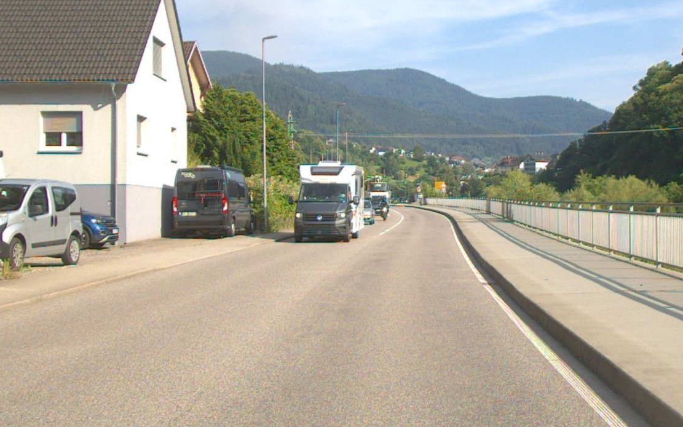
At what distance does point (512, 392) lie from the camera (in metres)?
8.17

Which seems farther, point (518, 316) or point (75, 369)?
point (518, 316)

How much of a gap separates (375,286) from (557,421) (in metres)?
11.1

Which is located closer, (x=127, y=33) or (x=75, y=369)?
(x=75, y=369)

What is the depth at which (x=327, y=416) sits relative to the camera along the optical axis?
7.17 m

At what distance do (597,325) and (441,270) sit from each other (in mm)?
11472

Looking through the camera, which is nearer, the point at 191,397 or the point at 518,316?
the point at 191,397

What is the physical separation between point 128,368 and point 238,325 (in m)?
3.24

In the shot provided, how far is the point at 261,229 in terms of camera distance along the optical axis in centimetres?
4287

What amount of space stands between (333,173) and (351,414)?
3152 centimetres

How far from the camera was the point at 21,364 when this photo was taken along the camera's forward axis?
9.62 m

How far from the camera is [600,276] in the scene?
56.2 ft

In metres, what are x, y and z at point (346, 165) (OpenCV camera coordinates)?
(0.21, -1.80, 39.24)

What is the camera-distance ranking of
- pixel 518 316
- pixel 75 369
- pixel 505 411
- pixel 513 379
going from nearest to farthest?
pixel 505 411 → pixel 513 379 → pixel 75 369 → pixel 518 316

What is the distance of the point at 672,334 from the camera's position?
985cm

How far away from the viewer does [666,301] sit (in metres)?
12.9

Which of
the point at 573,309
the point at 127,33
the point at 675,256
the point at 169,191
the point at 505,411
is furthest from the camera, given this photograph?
the point at 169,191

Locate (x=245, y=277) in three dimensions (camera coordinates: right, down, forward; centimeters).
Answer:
(-190, 120, 1994)

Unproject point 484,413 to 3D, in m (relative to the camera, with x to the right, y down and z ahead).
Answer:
(1.07, 1.41, 7.35)

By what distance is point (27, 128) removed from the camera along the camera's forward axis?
32.7 metres

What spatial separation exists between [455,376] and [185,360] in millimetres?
2667

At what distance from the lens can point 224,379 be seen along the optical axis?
28.2ft

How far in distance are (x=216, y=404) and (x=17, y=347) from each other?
12.5ft
